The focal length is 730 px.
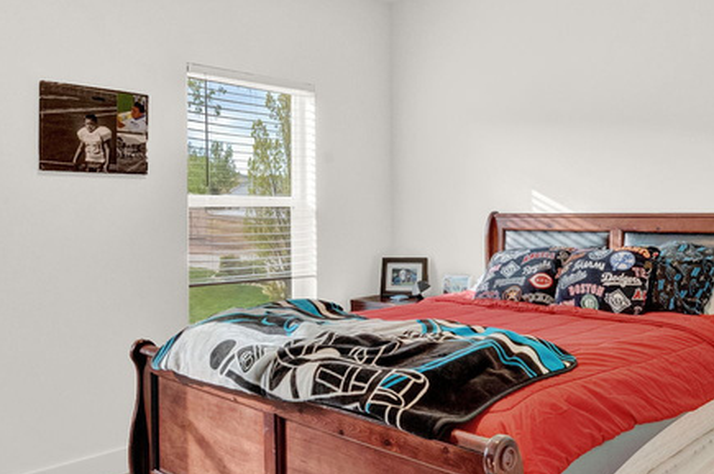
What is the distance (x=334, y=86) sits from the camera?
15.0ft

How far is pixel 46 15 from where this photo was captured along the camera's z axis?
3.32 m

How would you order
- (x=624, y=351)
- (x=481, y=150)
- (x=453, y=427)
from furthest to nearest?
(x=481, y=150), (x=624, y=351), (x=453, y=427)

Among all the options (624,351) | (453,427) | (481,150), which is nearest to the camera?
(453,427)

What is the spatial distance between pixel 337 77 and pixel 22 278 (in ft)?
7.30

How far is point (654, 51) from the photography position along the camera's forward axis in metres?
3.57

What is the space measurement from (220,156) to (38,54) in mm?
1118

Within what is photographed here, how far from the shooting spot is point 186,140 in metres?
3.84

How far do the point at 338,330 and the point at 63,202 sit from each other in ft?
5.95

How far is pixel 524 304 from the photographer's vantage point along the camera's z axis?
340 cm

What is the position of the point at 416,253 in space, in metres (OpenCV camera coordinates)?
(0.40, 0.10, 4.79)

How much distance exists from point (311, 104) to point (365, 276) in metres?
1.17

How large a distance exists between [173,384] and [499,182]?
7.92 feet

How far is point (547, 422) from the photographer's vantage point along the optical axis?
5.62ft

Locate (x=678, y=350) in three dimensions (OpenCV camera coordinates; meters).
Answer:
(1.11, 0.38, 2.46)

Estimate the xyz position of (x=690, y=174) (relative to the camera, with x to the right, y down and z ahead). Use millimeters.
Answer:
(1617, -305, 3441)

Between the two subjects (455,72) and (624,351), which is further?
(455,72)

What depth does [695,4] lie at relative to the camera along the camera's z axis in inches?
134

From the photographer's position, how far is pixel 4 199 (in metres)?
3.24

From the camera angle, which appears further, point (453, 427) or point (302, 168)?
point (302, 168)

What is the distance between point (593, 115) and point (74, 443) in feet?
10.0

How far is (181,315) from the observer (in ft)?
12.6
